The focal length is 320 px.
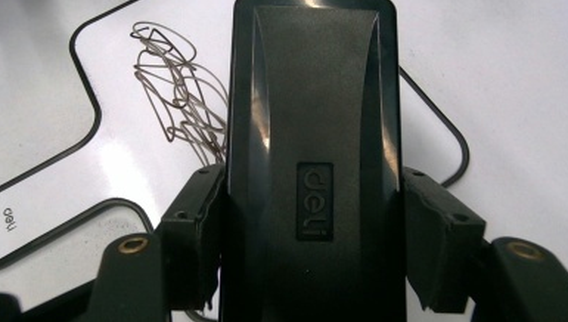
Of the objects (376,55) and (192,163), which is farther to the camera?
(192,163)

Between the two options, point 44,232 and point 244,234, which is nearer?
point 244,234

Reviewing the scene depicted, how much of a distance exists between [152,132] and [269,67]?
117mm

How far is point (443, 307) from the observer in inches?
2.59

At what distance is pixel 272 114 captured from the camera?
0.08 meters

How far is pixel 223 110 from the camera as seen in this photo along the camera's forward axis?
179mm

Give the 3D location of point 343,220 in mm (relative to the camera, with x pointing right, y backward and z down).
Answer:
(14, -76, 14)

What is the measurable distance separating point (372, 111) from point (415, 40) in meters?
0.14

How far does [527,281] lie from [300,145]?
0.05 meters

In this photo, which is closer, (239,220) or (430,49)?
(239,220)

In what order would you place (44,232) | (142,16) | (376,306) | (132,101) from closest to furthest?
1. (376,306)
2. (44,232)
3. (132,101)
4. (142,16)

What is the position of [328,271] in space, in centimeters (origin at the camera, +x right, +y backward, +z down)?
(1.0, -7.4, 2.5)

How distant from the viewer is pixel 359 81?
0.08 meters

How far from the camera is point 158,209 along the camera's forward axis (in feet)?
0.53

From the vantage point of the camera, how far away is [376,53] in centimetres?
8.4

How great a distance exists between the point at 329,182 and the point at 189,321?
0.359ft

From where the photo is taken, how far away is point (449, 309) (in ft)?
0.22

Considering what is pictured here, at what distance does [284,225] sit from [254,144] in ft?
0.07

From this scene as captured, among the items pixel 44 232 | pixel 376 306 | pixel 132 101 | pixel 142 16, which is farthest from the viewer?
pixel 142 16

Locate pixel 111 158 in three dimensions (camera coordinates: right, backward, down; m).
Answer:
(-0.094, -0.172, -0.001)

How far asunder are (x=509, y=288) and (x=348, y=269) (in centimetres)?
3.1

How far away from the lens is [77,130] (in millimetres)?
183

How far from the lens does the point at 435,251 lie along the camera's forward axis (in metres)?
0.07
